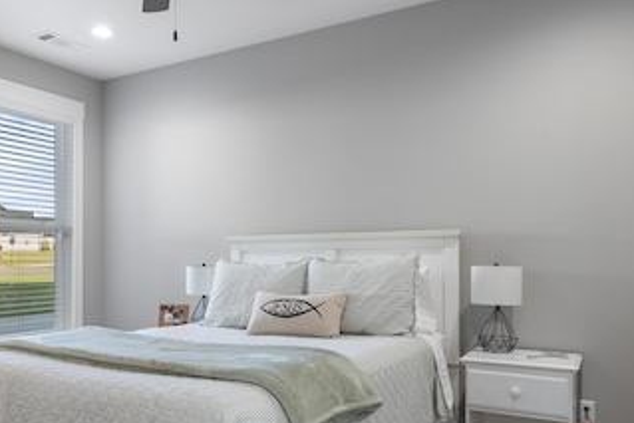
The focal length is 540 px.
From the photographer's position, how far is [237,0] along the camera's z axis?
3.29 m

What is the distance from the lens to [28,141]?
4.04 metres

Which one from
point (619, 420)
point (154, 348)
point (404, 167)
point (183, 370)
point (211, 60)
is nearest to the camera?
point (183, 370)

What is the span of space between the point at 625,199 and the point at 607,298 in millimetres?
503

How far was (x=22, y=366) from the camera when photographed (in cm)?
186

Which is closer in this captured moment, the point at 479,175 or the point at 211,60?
the point at 479,175

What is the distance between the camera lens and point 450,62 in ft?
10.9

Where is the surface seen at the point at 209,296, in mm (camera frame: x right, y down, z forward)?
(-726, 579, 3512)

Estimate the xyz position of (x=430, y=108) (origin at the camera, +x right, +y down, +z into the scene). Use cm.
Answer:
(65, -59, 337)

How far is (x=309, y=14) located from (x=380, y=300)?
73.6 inches

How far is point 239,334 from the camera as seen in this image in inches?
113

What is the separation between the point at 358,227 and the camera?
3.50m

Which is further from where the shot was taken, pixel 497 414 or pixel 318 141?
pixel 318 141

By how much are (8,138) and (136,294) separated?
5.02ft

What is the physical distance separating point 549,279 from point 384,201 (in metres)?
1.02

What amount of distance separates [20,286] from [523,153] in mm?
3567

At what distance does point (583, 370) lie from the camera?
9.40 ft

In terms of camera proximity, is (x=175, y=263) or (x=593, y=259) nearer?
(x=593, y=259)

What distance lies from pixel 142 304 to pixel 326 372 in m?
2.85

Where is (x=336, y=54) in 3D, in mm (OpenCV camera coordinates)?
(108, -1005, 3684)

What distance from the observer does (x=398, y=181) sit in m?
3.42

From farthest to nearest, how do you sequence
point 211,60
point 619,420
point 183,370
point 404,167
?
point 211,60 → point 404,167 → point 619,420 → point 183,370

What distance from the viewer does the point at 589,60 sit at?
3.02 meters
